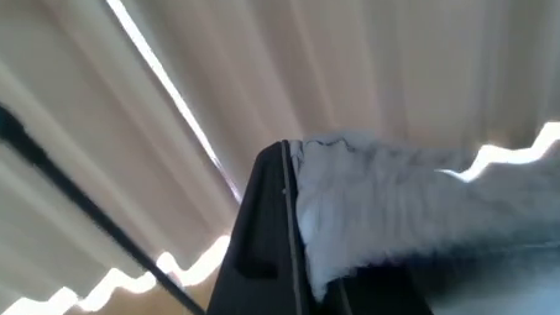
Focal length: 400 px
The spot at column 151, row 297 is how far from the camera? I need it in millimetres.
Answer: About 1165 mm
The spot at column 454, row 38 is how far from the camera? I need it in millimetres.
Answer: About 821 mm
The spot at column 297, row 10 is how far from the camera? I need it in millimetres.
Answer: About 722 mm
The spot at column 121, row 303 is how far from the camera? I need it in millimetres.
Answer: About 1174 mm
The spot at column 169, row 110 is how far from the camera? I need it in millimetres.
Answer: About 814 mm
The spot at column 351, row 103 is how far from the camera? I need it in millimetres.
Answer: About 885 mm
